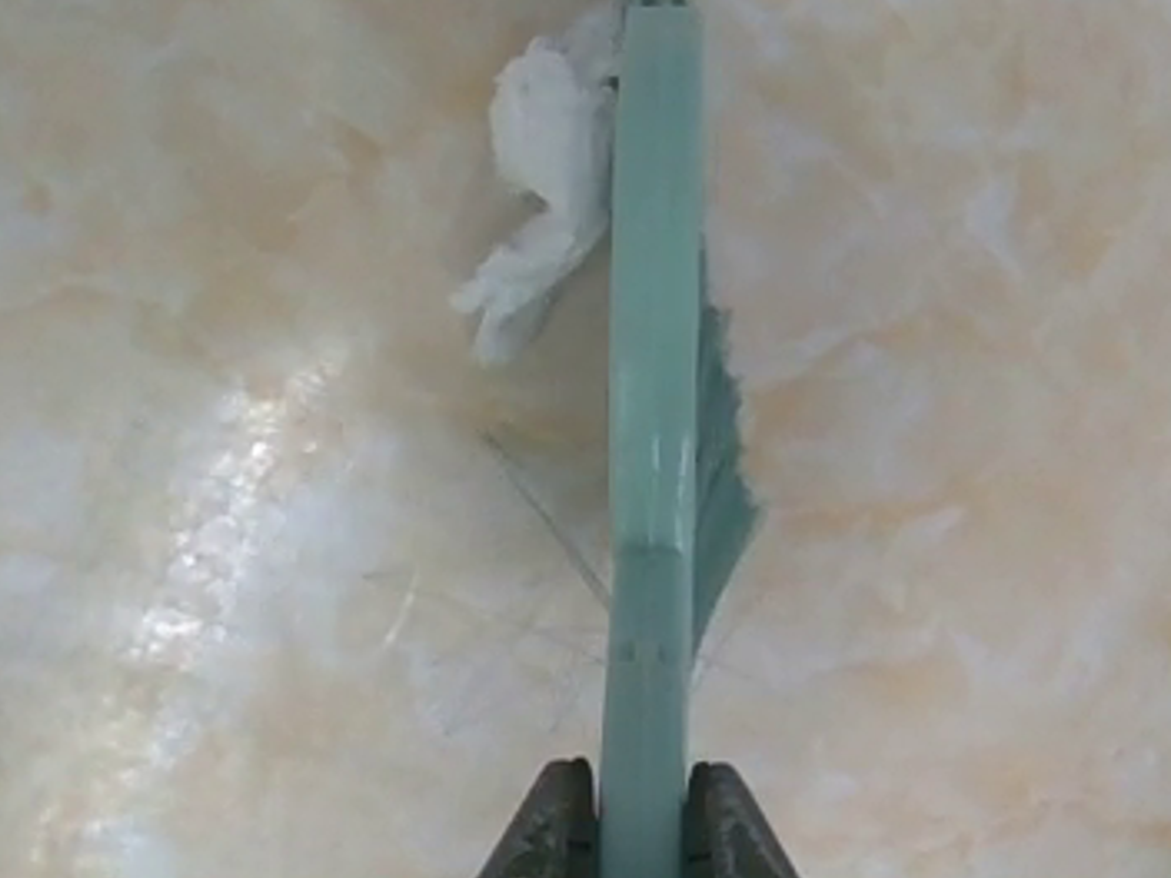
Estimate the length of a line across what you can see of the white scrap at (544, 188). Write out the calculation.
Physical size ≈ 5.8 cm
Edge pixels: (512, 356), (576, 23)
Size in the image = √((576 - 512)² + (356 - 23)²) = 339 px
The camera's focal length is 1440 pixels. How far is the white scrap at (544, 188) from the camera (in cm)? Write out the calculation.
Depth = focal length × physical size / size in the image = 1440 × 5.8 / 339 = 24.6 cm
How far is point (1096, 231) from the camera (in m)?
0.30
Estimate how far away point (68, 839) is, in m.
0.26
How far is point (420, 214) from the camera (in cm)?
24.6
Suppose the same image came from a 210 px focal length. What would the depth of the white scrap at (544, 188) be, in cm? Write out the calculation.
Depth = focal length × physical size / size in the image = 210 × 5.8 / 339 = 3.6 cm
